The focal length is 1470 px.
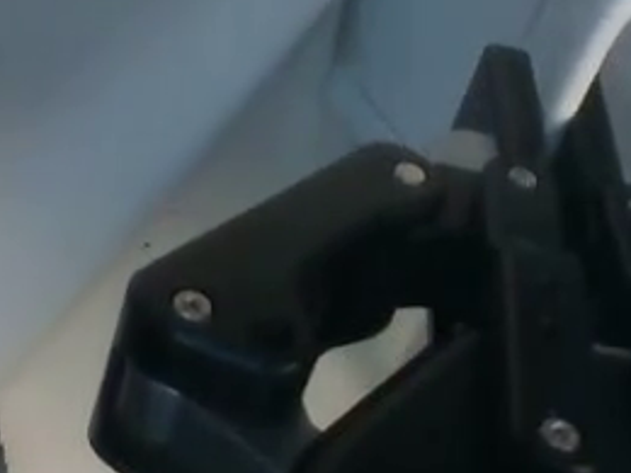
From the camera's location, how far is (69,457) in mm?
687

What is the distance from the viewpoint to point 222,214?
0.63 m

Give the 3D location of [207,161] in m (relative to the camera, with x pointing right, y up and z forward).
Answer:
(-0.044, 0.031, 0.607)

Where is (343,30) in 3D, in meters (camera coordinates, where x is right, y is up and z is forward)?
(0.011, 0.082, 0.592)

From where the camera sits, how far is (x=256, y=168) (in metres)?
0.62

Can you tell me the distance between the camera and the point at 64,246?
590mm

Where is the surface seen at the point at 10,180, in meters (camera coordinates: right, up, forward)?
(-0.115, 0.021, 0.564)

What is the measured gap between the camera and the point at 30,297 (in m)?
0.60

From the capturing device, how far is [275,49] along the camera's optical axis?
564 millimetres

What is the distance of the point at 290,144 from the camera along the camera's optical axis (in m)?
0.62

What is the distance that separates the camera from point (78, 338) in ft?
2.10

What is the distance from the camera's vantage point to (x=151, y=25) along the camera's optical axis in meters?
0.55
